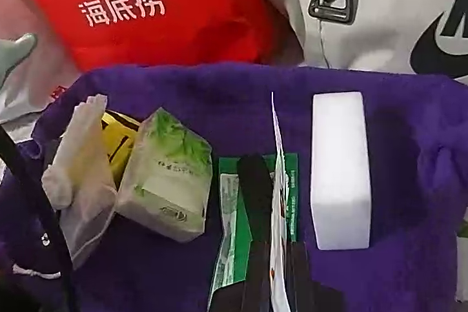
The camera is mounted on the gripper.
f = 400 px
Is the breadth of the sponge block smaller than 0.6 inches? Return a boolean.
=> False
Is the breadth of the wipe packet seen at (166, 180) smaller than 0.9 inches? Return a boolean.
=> False
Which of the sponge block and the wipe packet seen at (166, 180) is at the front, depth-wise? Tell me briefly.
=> Should be the sponge block.
